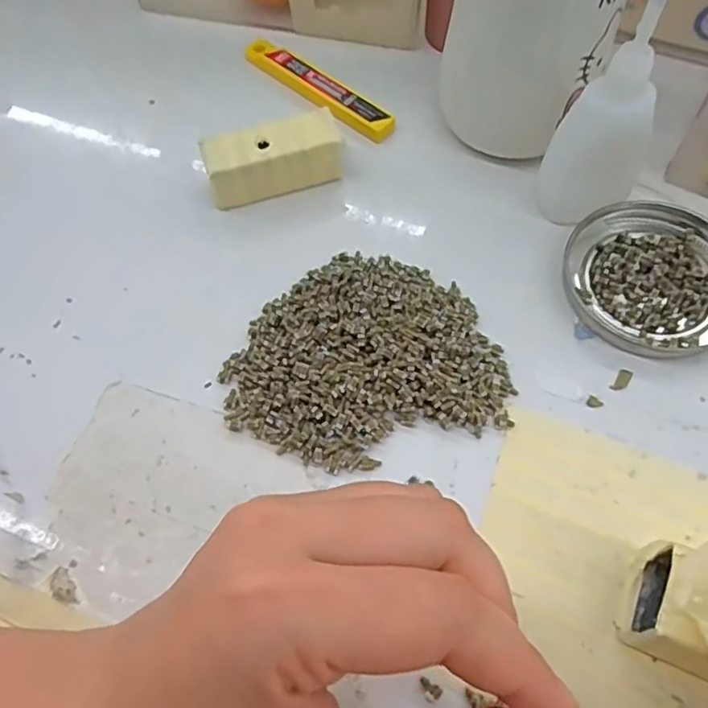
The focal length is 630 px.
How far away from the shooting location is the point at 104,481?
0.249 m

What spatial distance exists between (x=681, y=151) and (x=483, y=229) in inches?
3.94

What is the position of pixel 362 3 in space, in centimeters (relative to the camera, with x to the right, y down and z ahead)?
(0.5, -19.6, 35.4)

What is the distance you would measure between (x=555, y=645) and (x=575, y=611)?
0.046ft

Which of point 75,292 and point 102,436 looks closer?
point 102,436

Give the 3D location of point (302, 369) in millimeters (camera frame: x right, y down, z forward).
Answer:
(-21, 6, 259)

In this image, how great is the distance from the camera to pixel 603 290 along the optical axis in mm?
283

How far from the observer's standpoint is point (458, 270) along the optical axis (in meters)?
0.292

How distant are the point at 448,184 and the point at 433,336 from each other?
95 millimetres

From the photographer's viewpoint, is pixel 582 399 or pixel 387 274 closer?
pixel 582 399

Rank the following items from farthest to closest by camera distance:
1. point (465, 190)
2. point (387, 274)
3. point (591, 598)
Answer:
point (465, 190) > point (387, 274) > point (591, 598)

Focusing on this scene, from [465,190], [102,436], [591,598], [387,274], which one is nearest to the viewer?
[591,598]

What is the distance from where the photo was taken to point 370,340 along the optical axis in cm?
26.8

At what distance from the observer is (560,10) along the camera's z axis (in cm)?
25.4

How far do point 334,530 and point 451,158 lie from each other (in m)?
0.240

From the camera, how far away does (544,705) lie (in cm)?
13.9

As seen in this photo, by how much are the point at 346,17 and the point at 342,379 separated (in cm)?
23.0

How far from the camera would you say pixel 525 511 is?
0.790ft

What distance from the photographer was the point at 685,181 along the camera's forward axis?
31.1 cm

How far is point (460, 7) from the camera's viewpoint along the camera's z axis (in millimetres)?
285

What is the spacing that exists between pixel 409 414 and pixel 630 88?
15.7cm

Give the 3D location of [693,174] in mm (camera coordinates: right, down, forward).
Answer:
(164, -87, 306)
